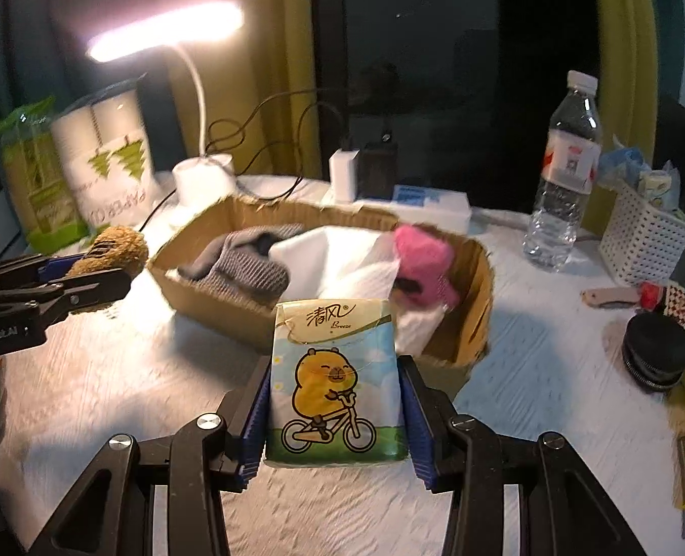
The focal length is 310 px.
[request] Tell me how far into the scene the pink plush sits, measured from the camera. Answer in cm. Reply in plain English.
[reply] The camera is 21.7 centimeters from the pink plush.
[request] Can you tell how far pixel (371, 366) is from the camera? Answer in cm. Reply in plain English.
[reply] Looks like 10.2 centimeters.
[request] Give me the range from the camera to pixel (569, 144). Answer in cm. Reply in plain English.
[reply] It's roughly 22.1 centimeters from the lens.
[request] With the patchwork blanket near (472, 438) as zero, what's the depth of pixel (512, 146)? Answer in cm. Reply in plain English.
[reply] This image doesn't seem to have a patchwork blanket in it.
